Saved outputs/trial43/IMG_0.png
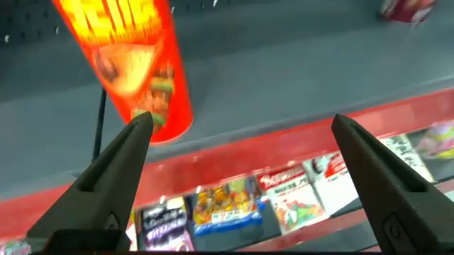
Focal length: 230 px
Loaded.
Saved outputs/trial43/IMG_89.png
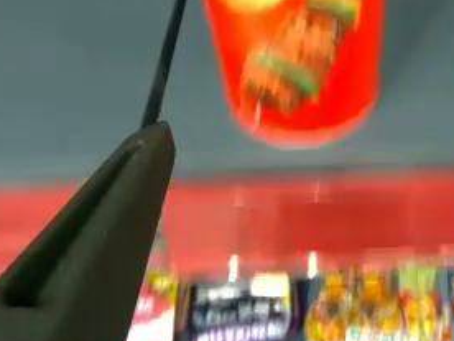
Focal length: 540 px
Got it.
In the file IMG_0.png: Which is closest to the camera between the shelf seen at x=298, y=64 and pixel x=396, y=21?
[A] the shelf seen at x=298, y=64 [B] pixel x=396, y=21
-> [A]
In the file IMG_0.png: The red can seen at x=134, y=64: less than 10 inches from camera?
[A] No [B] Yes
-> [B]
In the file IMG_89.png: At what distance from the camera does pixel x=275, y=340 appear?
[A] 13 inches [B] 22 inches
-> [B]
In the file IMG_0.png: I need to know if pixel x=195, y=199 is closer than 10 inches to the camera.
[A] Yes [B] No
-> [B]
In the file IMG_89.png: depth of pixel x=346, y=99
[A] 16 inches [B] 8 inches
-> [B]
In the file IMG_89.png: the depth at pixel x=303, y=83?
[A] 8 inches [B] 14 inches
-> [A]
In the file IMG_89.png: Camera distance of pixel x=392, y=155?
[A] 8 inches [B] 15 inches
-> [A]
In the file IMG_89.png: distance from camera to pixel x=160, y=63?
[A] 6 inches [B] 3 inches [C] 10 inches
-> [C]
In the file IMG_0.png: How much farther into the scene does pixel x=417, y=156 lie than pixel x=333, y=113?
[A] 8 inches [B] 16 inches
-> [B]
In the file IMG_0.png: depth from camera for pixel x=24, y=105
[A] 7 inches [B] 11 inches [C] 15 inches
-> [B]
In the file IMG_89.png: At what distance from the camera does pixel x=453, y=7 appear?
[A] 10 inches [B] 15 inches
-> [A]
